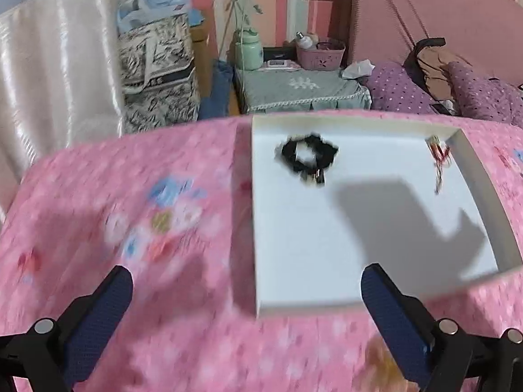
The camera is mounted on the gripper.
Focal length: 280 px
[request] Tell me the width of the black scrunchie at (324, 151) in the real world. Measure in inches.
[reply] about 2.3 inches
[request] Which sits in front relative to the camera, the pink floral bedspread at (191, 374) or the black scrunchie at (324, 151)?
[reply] the pink floral bedspread
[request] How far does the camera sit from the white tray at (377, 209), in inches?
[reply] about 11.6 inches
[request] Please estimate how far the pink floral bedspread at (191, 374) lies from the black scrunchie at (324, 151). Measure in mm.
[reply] about 281 millimetres
